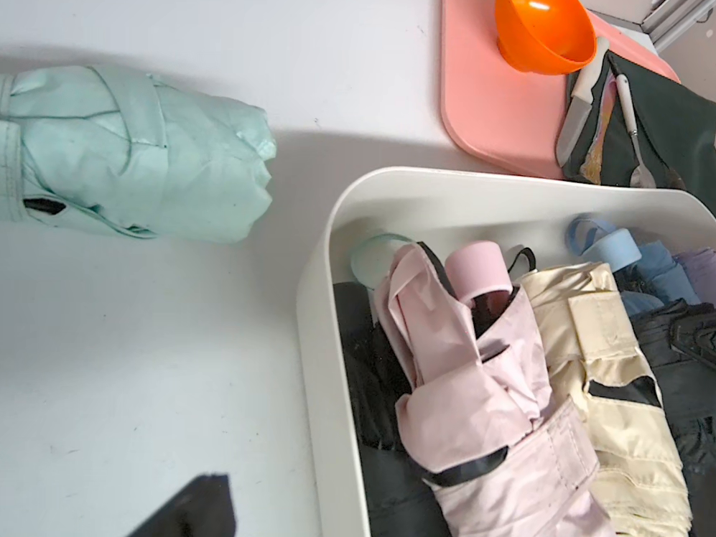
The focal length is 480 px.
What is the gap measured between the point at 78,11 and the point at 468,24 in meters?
0.30

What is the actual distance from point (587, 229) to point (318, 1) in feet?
0.88

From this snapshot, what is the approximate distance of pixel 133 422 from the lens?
0.814 ft

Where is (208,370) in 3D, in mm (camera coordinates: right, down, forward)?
(-69, 45, 265)

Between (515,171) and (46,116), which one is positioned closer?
(46,116)

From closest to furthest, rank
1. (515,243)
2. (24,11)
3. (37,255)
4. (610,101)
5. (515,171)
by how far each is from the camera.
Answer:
(37,255) → (24,11) → (515,243) → (515,171) → (610,101)

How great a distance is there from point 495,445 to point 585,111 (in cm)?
40.1

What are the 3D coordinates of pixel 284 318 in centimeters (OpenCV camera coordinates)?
(-3.7, 2.4, 28.7)

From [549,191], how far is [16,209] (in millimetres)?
272

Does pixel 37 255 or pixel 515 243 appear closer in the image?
pixel 37 255

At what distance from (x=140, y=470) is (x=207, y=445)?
26mm

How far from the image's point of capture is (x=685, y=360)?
260 millimetres

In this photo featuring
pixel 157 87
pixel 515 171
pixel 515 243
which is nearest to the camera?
pixel 157 87

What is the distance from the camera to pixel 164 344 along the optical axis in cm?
26.3

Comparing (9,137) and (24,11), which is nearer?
(9,137)

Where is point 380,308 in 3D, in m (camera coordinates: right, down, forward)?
(0.012, 0.016, 0.223)

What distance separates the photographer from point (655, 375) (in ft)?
0.86

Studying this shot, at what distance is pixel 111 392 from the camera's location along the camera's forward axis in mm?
249

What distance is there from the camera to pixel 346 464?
0.20 metres

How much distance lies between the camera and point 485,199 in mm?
300

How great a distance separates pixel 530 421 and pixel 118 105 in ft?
0.67

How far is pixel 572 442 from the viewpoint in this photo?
194 mm

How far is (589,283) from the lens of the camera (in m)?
0.25
